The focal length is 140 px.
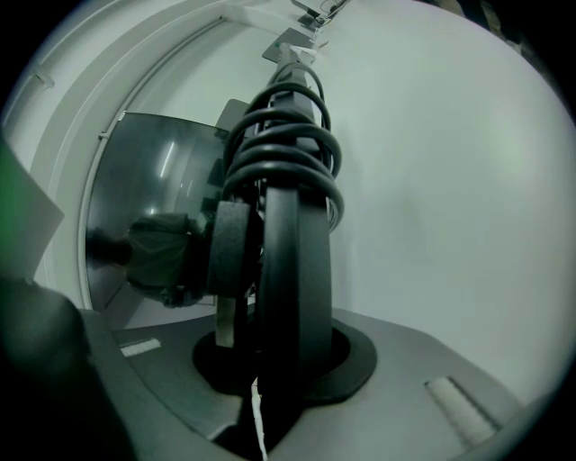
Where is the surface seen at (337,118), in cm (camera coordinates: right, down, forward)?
(9.7, -22.4, 21.5)

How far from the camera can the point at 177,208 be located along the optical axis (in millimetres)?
232

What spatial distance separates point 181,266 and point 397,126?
423 mm

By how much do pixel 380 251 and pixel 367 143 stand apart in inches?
5.71

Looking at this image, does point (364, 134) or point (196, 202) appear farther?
point (196, 202)

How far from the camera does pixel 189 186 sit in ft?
0.78

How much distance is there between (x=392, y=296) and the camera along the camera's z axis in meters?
0.10

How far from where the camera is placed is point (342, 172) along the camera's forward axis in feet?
0.63

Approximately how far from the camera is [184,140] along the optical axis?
0.22 m

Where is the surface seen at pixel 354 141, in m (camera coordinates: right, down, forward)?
(0.100, -0.138, 0.175)

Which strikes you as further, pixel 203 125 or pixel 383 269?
pixel 203 125

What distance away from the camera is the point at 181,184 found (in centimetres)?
23.0

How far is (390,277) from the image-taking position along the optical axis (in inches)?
4.25

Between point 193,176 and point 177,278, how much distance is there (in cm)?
21.8

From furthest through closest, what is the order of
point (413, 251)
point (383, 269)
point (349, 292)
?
point (349, 292)
point (383, 269)
point (413, 251)

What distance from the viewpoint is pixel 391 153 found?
12.2 centimetres

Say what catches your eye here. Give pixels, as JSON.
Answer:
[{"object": "coiled cable", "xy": [288, 148]}]

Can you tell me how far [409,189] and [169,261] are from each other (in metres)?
0.40
